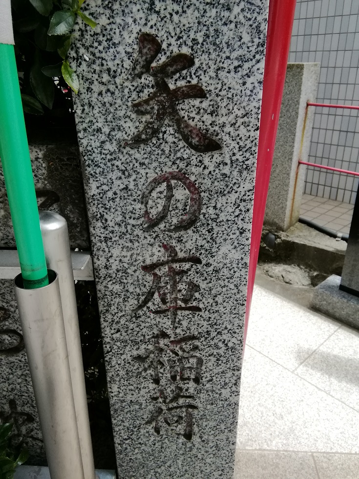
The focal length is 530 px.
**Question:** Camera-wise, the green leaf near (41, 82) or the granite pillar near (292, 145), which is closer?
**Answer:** the green leaf

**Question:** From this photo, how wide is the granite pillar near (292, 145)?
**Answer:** 0.16 metres

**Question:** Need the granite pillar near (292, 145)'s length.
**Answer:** 0.81 metres

